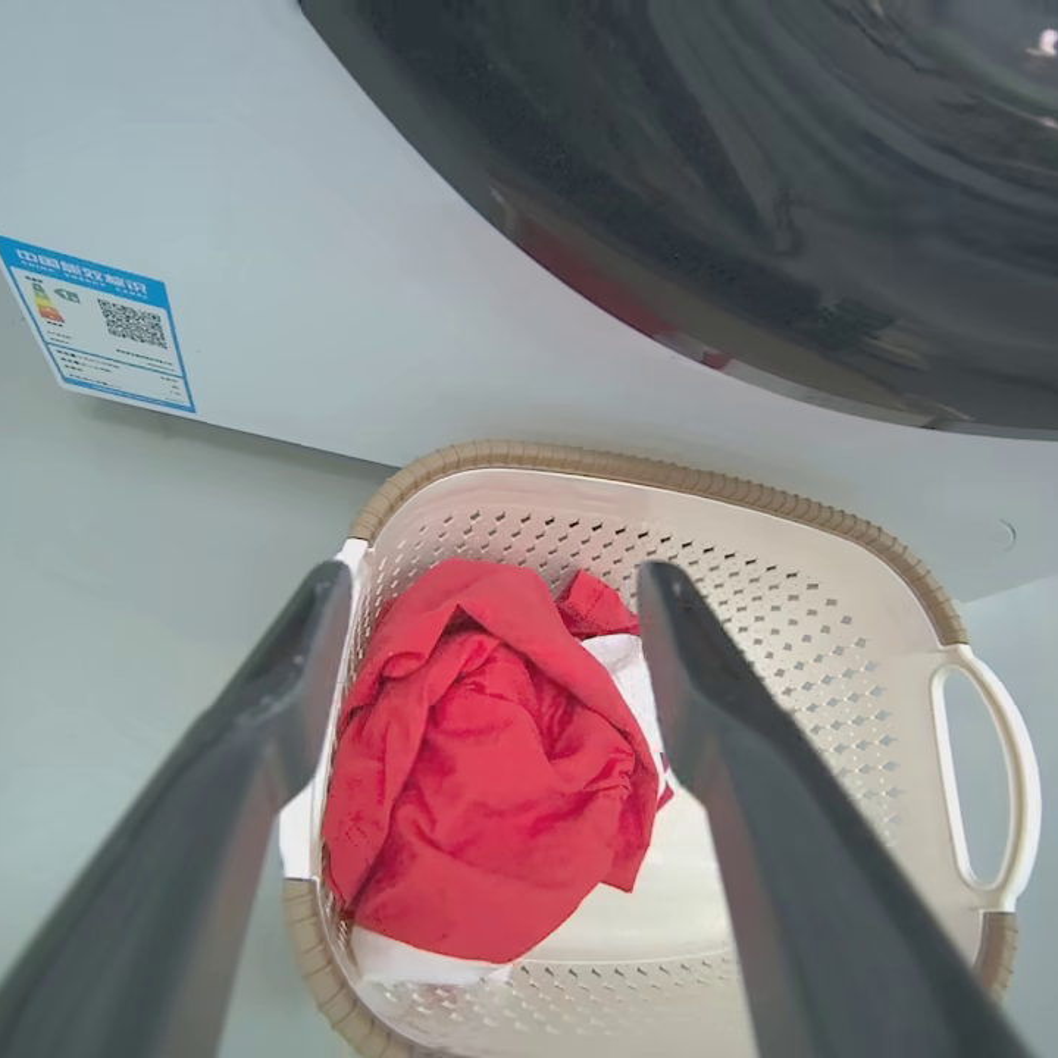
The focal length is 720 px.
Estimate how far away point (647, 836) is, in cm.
32.9
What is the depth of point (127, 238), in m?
0.274
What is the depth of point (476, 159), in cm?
18.8
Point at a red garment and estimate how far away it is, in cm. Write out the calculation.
Position in the image: (490, 763)
Edges: (492, 979), (503, 563)
Size in the image = √((503 - 492)² + (979 - 563)²) = 416 px
Real size ≈ 17.2 cm
Distance = focal length × real size / size in the image = 720 × 17.2 / 416 = 29.8 cm
